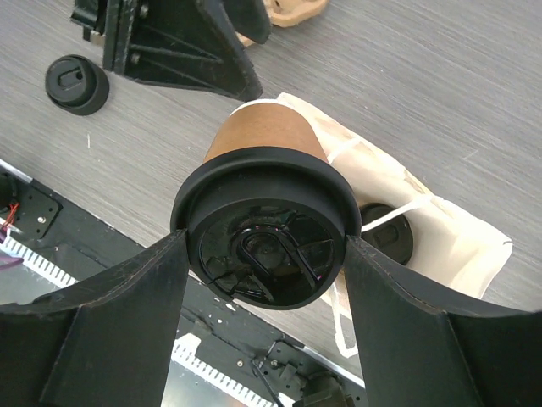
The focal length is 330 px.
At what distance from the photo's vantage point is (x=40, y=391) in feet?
0.19

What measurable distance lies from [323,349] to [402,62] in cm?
47.0

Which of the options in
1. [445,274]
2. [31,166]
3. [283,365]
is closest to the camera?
[445,274]

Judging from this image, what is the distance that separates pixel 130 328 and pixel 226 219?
5.9 centimetres

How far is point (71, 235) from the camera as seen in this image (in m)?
0.54

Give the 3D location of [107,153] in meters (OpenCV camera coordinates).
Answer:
(-0.271, -0.082, 0.543)

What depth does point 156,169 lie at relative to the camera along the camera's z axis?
1.766 feet

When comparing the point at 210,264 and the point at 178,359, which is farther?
the point at 178,359

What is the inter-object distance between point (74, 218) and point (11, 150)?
0.16 metres

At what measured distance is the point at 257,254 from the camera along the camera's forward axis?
14.7 cm

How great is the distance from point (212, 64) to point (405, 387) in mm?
173

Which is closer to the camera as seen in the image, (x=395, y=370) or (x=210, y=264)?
(x=395, y=370)

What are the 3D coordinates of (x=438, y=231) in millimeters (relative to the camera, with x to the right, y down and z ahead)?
(169, 29, 336)

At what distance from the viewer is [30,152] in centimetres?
55.0

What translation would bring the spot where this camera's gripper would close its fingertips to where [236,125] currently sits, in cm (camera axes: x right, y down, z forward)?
(-1.6, -5.8, 2.4)

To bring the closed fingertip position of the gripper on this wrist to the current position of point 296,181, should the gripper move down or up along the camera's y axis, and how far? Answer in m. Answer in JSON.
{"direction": "up", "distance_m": 0.027}

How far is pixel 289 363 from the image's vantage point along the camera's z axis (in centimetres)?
51.1

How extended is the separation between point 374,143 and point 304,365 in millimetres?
363

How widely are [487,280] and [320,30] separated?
447 mm

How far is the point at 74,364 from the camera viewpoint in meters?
0.06

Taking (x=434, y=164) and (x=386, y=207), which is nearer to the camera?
(x=386, y=207)

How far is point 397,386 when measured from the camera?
86 millimetres

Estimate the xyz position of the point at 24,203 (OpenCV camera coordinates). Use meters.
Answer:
(-0.408, 0.000, 0.539)

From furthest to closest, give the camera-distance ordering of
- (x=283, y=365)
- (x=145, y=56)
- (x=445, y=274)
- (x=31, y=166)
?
(x=31, y=166)
(x=283, y=365)
(x=445, y=274)
(x=145, y=56)

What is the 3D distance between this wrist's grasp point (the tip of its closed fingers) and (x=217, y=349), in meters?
0.43

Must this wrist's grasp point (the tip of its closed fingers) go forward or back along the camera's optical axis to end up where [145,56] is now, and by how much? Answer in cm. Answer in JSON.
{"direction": "forward", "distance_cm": 2.6}

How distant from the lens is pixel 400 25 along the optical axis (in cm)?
52.5
